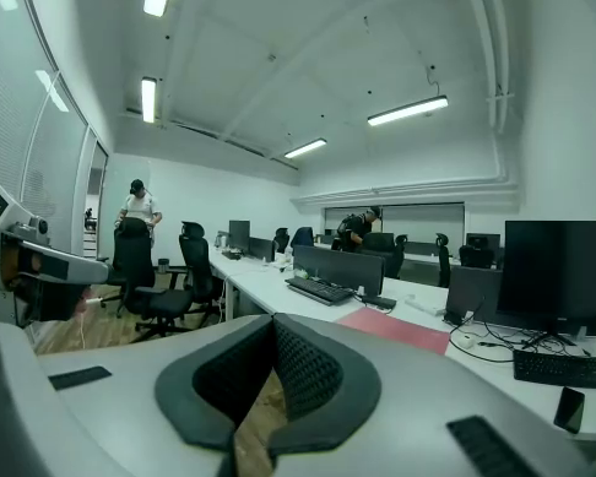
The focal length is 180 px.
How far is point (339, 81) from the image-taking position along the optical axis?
7.630 ft

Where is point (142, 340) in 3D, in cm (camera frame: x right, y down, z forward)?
(-130.4, 92.5, 118.7)

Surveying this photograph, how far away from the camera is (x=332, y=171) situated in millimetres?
4840

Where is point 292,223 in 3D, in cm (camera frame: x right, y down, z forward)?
(-16.6, -45.0, 565.9)

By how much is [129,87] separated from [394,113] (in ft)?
15.057

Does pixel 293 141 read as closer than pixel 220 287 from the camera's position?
No

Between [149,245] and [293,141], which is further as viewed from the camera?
[293,141]

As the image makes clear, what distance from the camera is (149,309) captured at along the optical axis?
112.5 centimetres

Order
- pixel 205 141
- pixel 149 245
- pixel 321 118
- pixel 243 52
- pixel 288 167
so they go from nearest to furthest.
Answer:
pixel 149 245
pixel 243 52
pixel 321 118
pixel 205 141
pixel 288 167

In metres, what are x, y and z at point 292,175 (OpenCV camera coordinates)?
(-0.157, -2.009, 5.732)

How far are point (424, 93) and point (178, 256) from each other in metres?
5.606

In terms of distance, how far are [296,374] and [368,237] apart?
197.1 centimetres

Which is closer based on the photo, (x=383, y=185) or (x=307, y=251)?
(x=307, y=251)

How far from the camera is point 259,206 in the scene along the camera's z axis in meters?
4.893

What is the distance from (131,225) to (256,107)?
10.302 ft

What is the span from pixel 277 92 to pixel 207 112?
165.0 centimetres

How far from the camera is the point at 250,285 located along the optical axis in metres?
1.225

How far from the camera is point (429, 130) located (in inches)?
113.87

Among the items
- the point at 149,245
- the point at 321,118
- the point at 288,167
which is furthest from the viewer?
the point at 288,167

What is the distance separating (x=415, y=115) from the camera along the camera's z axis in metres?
2.757

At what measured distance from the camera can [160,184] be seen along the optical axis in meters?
3.192

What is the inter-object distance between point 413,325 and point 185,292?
185.1cm

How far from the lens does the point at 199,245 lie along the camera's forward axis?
164.9 cm
